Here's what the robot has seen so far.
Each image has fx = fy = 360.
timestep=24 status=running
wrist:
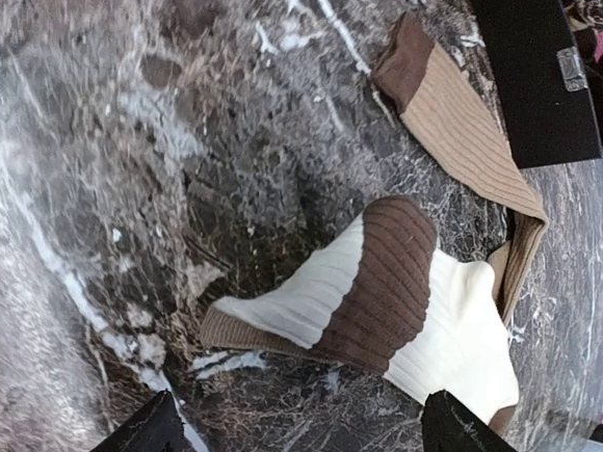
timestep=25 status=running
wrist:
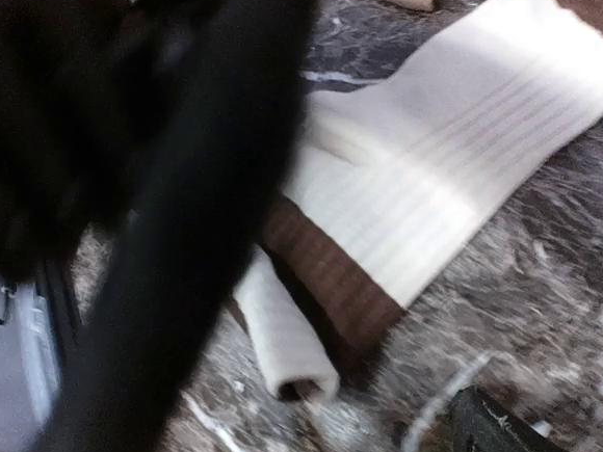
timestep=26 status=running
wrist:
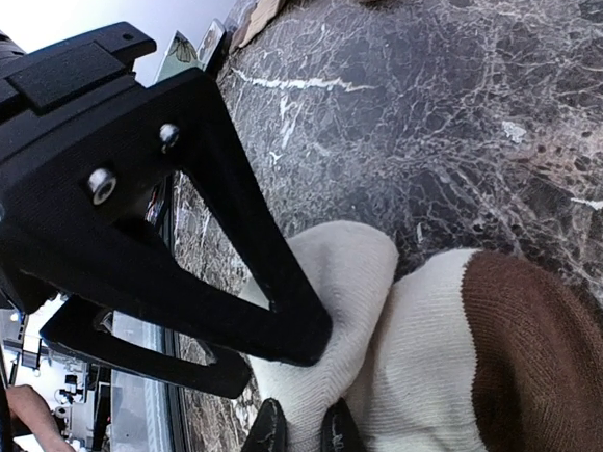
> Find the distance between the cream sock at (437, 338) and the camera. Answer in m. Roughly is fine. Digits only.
0.08
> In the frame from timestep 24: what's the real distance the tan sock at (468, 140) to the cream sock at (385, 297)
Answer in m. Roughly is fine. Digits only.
0.13
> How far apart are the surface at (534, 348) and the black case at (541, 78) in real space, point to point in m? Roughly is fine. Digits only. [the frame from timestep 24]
0.23
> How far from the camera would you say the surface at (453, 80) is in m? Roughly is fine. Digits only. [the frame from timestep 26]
0.10
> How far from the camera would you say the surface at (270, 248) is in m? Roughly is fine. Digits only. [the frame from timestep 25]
0.15
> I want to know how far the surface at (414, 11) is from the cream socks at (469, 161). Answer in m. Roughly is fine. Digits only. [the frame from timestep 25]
0.09
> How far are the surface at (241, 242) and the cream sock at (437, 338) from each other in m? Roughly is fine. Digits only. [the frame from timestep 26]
0.05
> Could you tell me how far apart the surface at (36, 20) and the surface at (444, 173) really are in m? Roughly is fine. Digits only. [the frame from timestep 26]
0.76
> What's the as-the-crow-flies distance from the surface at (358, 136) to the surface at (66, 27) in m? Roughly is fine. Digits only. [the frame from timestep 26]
0.68
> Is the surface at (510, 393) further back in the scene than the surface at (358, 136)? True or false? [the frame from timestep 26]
False.
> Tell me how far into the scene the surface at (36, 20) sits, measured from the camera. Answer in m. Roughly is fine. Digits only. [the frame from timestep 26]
0.47
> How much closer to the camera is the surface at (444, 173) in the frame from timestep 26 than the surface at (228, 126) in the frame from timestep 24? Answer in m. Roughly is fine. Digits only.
0.04
